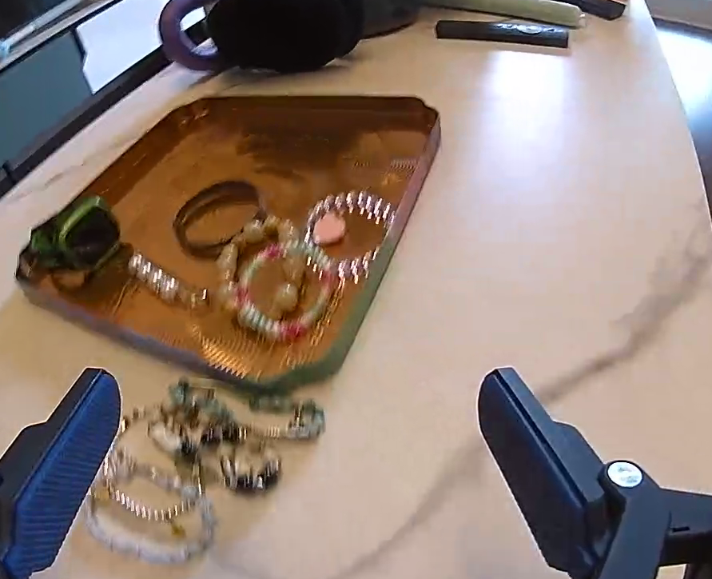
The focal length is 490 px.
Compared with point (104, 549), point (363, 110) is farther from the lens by 20 centimeters.
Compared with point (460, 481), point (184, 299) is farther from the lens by 9 centimeters.
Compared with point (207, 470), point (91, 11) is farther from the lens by 94 centimeters.
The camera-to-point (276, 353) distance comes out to 24 centimeters.
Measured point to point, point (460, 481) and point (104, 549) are 16 centimeters apart.
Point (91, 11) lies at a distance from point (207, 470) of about 149 centimeters.
